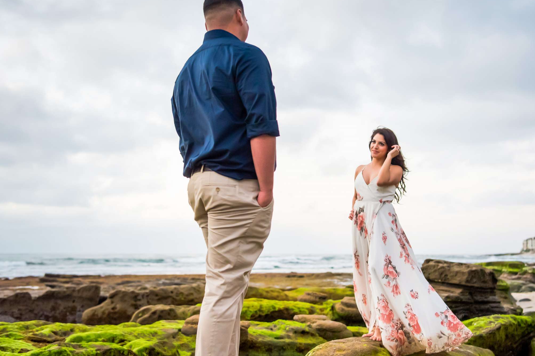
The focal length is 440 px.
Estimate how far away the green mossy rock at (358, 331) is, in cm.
634.0
